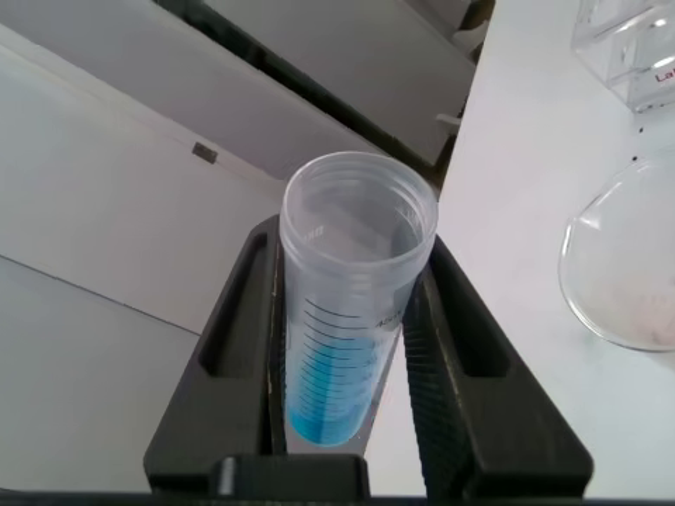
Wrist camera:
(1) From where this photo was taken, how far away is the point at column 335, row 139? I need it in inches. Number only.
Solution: 42.7
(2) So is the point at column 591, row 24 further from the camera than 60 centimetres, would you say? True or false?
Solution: false
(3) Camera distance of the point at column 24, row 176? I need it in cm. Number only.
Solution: 75.0
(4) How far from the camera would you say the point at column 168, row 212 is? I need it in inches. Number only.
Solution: 32.6
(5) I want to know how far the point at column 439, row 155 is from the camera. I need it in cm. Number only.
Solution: 170.7
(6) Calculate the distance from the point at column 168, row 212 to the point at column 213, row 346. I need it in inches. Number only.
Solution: 31.7
